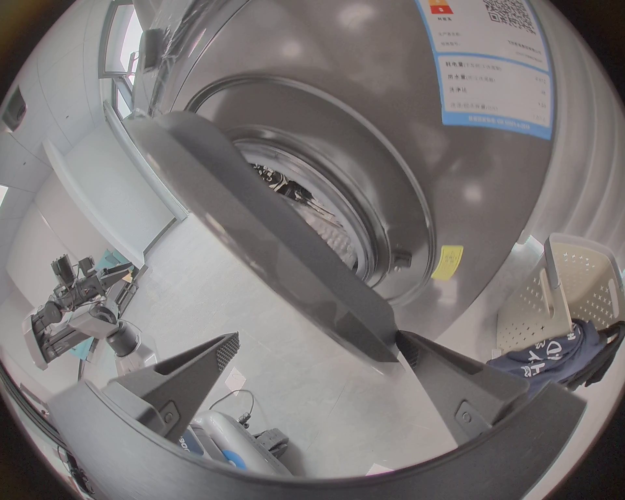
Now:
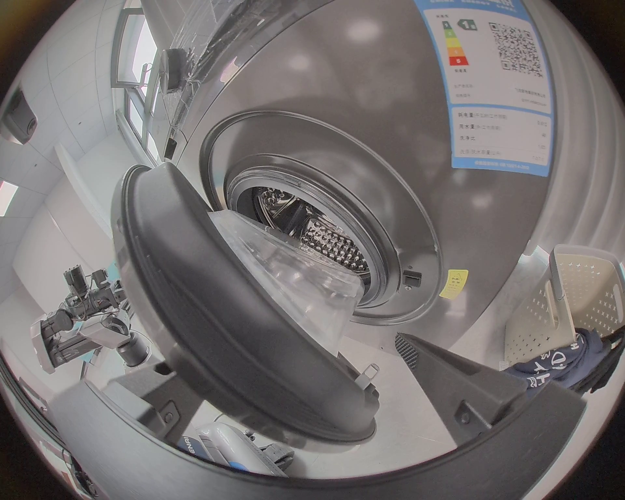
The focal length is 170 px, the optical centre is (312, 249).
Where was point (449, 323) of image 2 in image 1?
[441, 310]
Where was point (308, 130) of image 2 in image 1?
[290, 97]
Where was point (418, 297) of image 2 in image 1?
[409, 279]
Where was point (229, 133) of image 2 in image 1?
[209, 105]
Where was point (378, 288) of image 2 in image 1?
[367, 270]
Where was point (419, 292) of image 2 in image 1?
[409, 273]
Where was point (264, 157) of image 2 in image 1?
[246, 129]
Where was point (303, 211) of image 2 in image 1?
[292, 195]
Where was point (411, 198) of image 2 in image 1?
[400, 167]
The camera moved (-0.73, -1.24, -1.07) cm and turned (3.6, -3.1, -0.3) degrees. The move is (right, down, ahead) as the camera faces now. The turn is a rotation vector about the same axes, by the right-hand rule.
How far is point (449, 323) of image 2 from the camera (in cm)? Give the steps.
In image 1: (441, 310)
Lens distortion: too large to triangulate
Estimated depth ≈ 19.0 cm
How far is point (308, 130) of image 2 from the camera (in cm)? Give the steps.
In image 1: (290, 97)
Lens distortion: too large to triangulate
Estimated depth ≈ 11.6 cm
